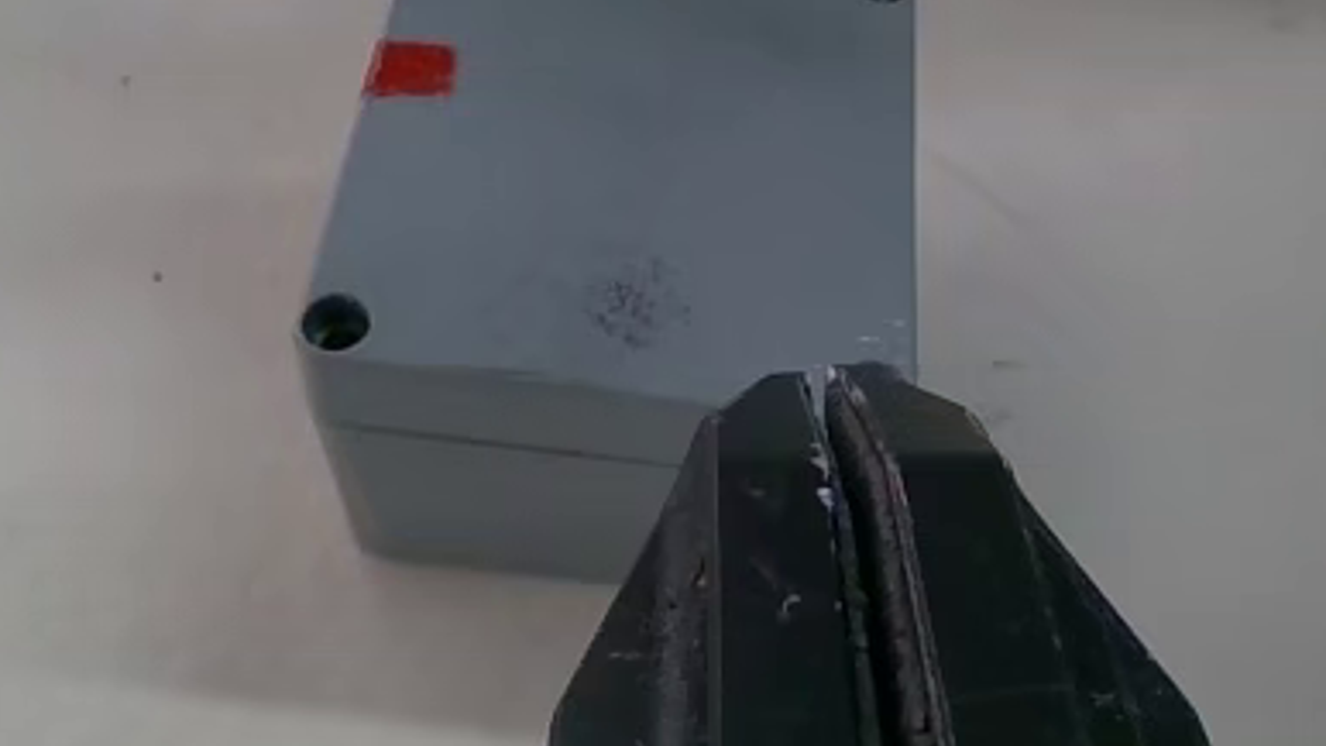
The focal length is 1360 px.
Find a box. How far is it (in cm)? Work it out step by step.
Position in the image: (626, 197)
Edge pixels: (330, 218), (912, 295)
Size in pixels = sqrt((912 - 330)^2 + (295 - 218)^2) = 587 px
Actual size ≈ 6.8 cm
Depth = focal length * actual size / size in pixels = 1360 * 6.8 / 587 = 15.8 cm
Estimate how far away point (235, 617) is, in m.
0.188
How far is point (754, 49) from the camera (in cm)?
17.8
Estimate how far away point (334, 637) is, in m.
0.187
